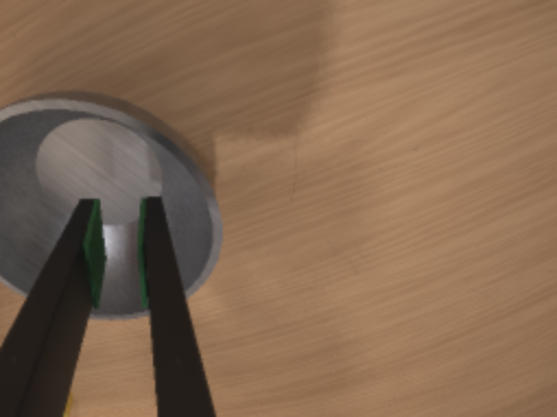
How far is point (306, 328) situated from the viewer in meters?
0.238

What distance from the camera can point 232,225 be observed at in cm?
18.8

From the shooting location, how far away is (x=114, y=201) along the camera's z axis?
0.170 metres

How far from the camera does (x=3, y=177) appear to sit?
146 millimetres

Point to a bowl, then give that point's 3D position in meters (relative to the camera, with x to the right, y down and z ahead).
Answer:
(66,164), at (-0.079, -0.016, 0.157)

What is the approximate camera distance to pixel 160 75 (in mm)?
144

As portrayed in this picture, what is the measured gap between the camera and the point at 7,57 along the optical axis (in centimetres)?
13.1

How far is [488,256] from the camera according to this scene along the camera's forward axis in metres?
0.219

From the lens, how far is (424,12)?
140mm

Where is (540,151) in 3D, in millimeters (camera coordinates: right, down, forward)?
(119, -23, 182)
